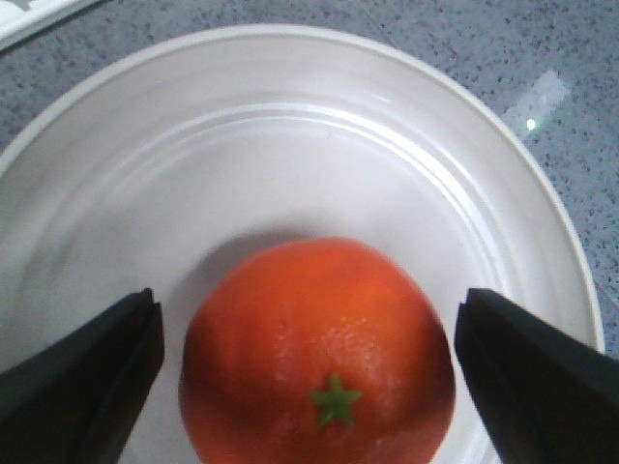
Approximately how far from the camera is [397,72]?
16.4cm

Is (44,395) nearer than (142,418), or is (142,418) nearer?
(44,395)

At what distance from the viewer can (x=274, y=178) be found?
169 mm

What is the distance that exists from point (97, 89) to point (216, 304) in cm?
7.0

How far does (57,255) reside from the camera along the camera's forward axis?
146 mm

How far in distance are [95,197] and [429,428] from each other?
0.12 metres

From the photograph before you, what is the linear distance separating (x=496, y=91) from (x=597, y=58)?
6.2cm

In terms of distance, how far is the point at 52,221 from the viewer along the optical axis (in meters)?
0.14

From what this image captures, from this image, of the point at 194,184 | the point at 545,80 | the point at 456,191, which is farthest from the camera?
the point at 545,80

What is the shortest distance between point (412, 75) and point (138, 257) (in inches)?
4.33

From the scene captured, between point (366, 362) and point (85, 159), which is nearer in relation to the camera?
point (366, 362)

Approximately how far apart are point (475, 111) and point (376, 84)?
3.6 cm

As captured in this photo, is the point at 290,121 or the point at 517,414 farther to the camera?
the point at 290,121

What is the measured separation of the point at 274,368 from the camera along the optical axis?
0.10 meters

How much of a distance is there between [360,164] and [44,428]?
5.28 inches

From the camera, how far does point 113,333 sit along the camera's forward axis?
8.5 cm

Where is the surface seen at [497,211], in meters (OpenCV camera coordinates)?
(0.070, 0.000, 0.178)

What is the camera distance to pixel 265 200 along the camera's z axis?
167mm

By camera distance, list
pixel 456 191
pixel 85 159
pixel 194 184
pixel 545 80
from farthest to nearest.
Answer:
pixel 545 80 > pixel 456 191 > pixel 194 184 > pixel 85 159

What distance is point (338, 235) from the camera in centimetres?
17.3

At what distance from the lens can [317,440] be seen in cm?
9.7

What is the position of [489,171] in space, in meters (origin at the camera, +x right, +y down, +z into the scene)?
(0.066, -0.014, 0.176)

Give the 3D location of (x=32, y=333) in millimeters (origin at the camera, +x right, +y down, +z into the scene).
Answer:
(-81, 36, 140)
